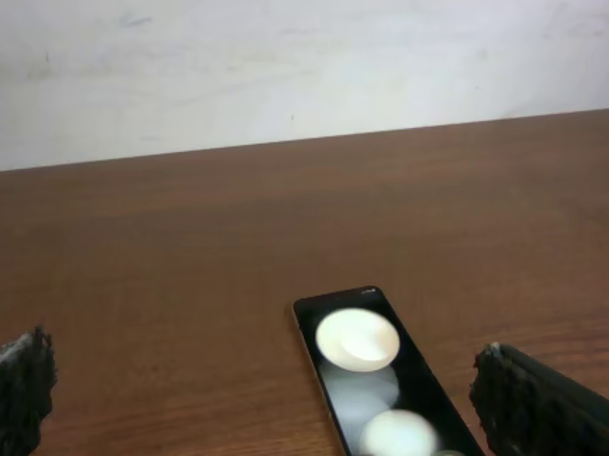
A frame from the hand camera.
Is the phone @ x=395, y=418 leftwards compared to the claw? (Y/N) N
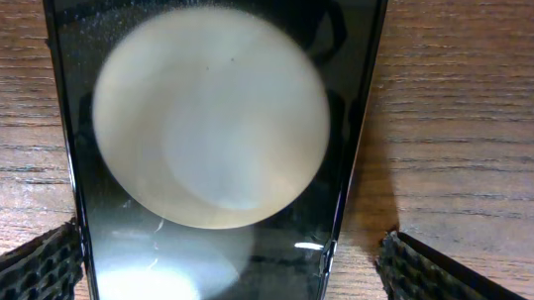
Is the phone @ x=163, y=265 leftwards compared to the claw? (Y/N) Y
